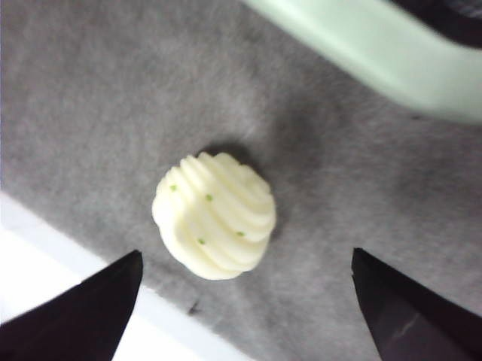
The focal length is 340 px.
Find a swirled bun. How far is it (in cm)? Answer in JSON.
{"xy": [215, 216], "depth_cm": 13.4}
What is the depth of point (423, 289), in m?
0.09
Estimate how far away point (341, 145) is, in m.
0.15
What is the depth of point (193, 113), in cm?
15.9
